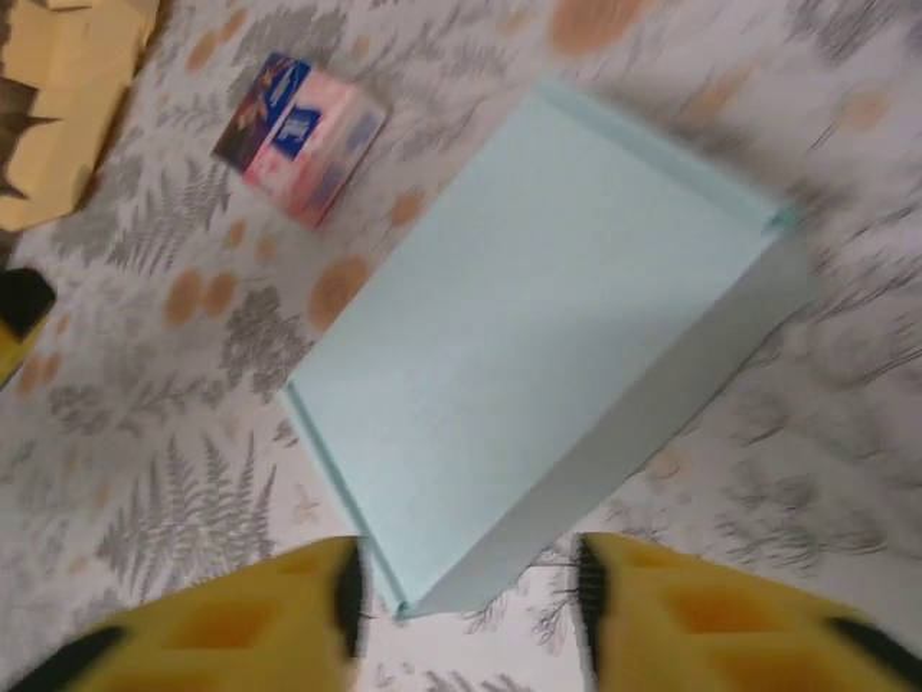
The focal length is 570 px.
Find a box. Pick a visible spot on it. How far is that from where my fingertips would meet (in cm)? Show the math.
Where the fingertips would meet: pixel (472, 560), depth ≈ 9.3 cm
Box: pixel (533, 325), depth ≈ 16.4 cm
Ahead = object depth - fingertip depth = 16.4 - 9.3 = 7.1 cm
Right of the fingertips ≈ 1.9 cm
Down from the fingertips ≈ -4.2 cm
Straight-line distance = √(ahead² + right² + down²) = √(7.1² + 1.9² + (-4.2)²) = 8.5 cm
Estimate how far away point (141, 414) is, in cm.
34.9
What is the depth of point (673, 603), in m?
0.069
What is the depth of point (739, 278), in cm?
13.7
